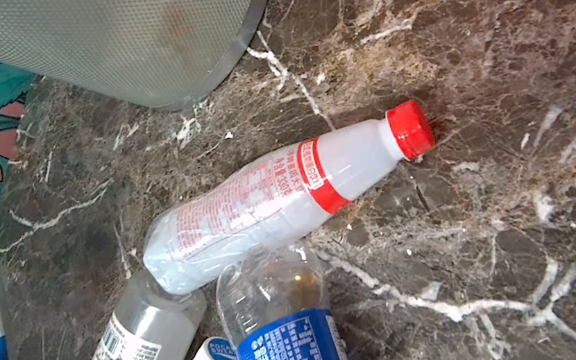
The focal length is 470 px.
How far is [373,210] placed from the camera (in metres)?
0.297

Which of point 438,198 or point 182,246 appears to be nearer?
point 438,198

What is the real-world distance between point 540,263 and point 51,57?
0.356 metres

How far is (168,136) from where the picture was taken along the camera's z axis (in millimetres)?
471

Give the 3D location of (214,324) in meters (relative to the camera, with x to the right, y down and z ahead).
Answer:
(-0.051, 0.099, 0.375)

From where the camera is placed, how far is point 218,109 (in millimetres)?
428

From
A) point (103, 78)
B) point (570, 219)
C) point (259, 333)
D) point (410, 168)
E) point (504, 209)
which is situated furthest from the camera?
point (103, 78)

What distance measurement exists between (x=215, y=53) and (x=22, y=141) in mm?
431

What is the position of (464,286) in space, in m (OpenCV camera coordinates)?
(0.096, 0.053, 0.248)

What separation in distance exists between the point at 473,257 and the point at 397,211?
0.054 m

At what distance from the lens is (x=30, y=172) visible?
0.663 metres

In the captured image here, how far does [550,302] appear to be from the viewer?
217 mm

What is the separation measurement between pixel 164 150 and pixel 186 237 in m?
0.172

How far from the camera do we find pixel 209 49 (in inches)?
15.70

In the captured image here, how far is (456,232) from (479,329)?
47 mm

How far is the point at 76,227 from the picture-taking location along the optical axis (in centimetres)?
54.8

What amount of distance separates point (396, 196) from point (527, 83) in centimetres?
9.9

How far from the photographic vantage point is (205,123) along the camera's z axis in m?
0.436

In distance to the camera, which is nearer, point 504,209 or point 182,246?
point 504,209

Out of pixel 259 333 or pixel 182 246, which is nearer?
pixel 259 333

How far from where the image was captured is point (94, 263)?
1.662 ft

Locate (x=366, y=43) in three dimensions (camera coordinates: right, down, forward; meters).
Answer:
(0.058, -0.093, 0.326)

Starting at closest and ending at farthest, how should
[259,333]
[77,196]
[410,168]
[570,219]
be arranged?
[570,219]
[259,333]
[410,168]
[77,196]
